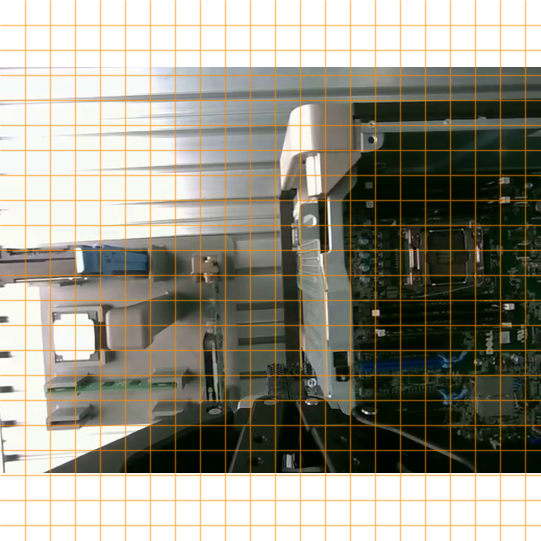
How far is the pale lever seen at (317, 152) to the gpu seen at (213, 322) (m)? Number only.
0.171
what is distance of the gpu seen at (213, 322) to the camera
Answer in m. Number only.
0.300
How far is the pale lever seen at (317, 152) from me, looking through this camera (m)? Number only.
0.211
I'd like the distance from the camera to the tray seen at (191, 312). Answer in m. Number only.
0.374
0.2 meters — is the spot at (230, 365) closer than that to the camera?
no
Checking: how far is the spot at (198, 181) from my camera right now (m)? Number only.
0.374
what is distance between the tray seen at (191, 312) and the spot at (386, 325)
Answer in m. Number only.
0.215
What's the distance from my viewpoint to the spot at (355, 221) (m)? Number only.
0.361
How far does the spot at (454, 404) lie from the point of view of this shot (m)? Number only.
0.371
